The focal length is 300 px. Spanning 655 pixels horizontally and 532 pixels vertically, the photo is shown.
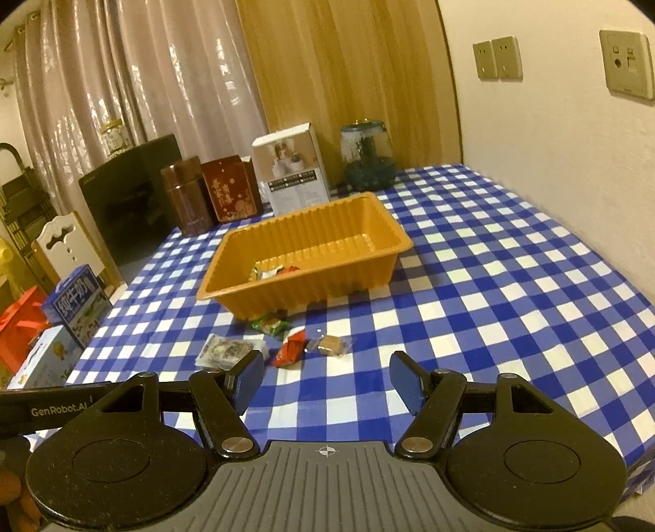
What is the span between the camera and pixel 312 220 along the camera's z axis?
522mm

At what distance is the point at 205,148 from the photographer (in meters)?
1.483

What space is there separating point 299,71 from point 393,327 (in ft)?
2.174

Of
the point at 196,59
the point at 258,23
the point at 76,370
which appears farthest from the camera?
the point at 196,59

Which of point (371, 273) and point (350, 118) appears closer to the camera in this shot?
point (371, 273)

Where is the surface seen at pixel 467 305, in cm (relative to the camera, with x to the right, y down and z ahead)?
(16.5, 2.7, 33.2)

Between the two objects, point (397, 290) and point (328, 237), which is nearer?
point (397, 290)

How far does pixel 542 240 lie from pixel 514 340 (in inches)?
9.21

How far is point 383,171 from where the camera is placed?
2.209ft

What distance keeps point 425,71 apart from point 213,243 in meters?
0.694

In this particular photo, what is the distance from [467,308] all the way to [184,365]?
35.4 cm

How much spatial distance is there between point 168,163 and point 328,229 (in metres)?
0.777

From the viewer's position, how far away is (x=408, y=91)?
0.666m

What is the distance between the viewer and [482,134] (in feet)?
2.026

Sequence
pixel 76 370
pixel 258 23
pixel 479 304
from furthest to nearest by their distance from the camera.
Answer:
pixel 258 23 > pixel 76 370 > pixel 479 304

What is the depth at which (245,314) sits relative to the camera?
0.404 metres

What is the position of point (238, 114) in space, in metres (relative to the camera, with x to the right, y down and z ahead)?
(-0.471, -0.892, 1.409)

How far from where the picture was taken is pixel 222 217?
73.8 centimetres

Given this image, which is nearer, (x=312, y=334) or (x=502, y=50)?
(x=312, y=334)

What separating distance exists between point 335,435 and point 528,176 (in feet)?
1.891

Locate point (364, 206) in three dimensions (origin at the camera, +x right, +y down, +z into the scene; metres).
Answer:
(0.064, -0.130, 0.513)

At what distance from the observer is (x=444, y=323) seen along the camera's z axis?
0.321m

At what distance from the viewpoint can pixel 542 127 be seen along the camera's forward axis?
15.32 inches
